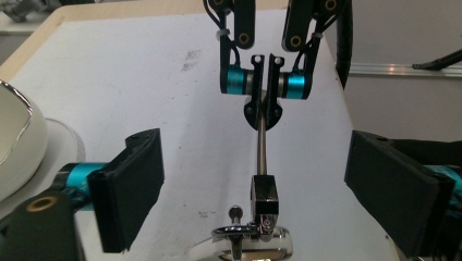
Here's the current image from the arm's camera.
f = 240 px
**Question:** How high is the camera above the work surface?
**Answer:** roughly 0.228 m

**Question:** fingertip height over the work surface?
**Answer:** roughly 0.131 m

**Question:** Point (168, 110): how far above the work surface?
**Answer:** roughly 0.000 m

